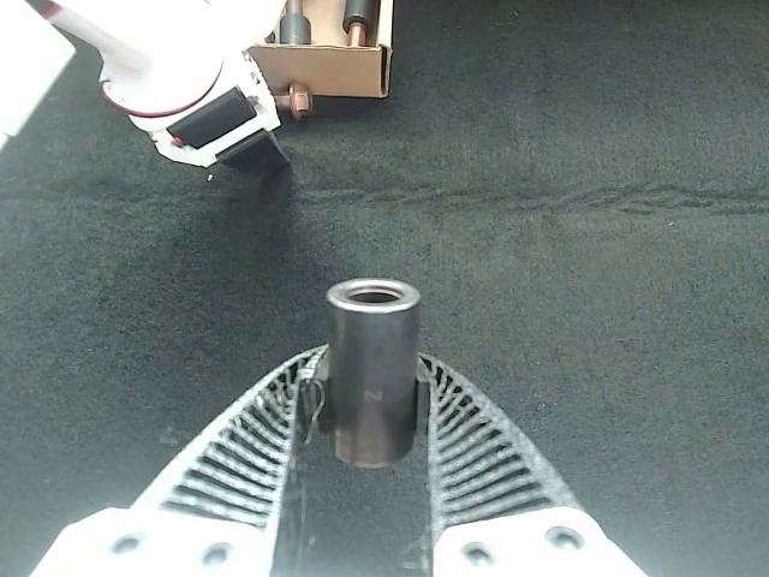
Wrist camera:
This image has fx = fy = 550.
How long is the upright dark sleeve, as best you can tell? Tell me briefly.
I'd say 4.2 centimeters.
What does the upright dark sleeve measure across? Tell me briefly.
Roughly 1.9 centimeters.
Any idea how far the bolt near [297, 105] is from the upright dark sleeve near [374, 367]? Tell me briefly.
Somewhere around 21.9 centimeters.
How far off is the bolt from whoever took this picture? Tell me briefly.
I'd estimate 29.6 centimeters.
